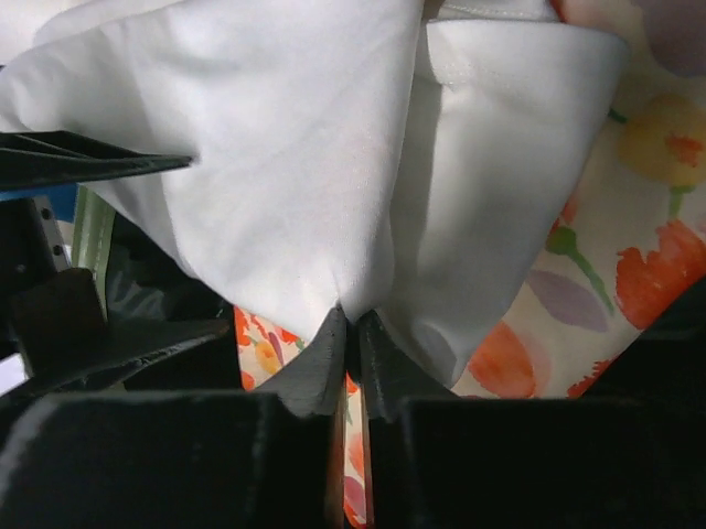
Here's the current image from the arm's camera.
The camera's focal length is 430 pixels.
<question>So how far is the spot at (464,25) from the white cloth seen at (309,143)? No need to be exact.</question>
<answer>Around 7 centimeters, point to point.</answer>
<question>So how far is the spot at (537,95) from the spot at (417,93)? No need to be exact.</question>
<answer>Around 4 centimeters, point to point.</answer>
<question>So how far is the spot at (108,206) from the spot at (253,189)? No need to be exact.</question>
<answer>Around 16 centimeters, point to point.</answer>
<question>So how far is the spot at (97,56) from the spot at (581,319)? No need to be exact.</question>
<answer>Around 26 centimeters, point to point.</answer>
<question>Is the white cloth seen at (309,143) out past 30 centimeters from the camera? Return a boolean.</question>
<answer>False</answer>
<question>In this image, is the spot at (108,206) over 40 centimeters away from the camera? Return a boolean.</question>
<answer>False</answer>
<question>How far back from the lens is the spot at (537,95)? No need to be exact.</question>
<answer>Roughly 13 centimeters from the viewpoint.</answer>
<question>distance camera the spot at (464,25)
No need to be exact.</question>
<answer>It's 14 centimeters away.</answer>
